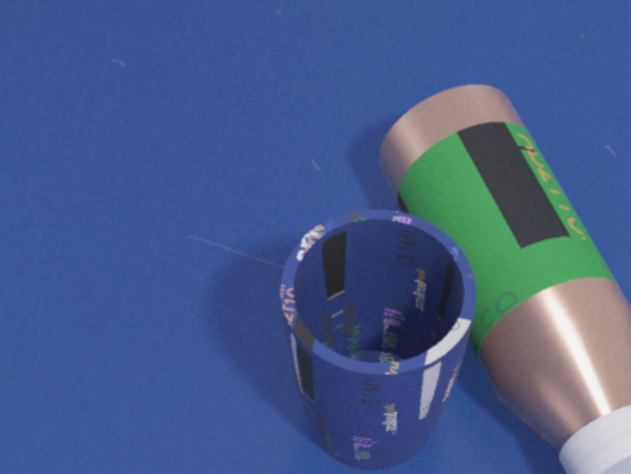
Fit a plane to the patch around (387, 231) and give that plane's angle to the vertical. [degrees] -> About 1 degree.
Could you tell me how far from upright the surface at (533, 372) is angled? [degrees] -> About 37 degrees.
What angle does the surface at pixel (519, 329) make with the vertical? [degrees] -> About 49 degrees.
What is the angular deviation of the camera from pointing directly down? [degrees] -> About 35 degrees.
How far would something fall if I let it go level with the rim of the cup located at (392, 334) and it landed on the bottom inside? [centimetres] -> About 5.9 cm.
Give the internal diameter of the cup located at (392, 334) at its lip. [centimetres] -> About 4.3 cm.
